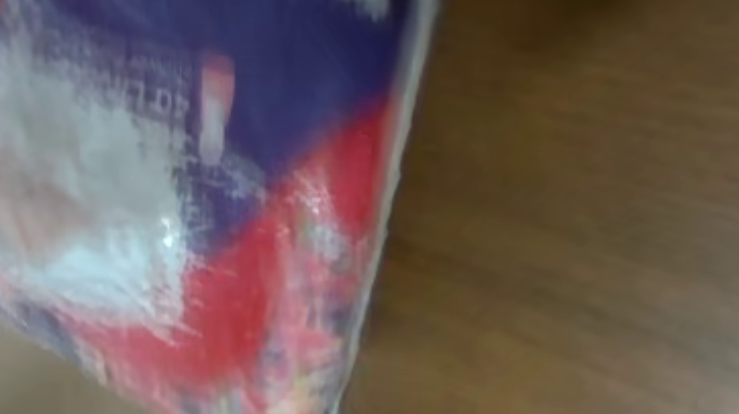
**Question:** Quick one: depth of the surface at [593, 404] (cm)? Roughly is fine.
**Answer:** approximately 17 centimetres

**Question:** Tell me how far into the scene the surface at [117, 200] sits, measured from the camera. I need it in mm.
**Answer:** approximately 131 millimetres

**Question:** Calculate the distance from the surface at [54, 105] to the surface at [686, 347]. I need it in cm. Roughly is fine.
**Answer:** approximately 15 centimetres

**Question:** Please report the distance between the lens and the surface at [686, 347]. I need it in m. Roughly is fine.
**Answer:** approximately 0.16 metres

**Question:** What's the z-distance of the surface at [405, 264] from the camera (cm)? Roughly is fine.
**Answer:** approximately 18 centimetres

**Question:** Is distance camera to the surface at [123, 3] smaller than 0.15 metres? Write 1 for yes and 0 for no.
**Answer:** 1

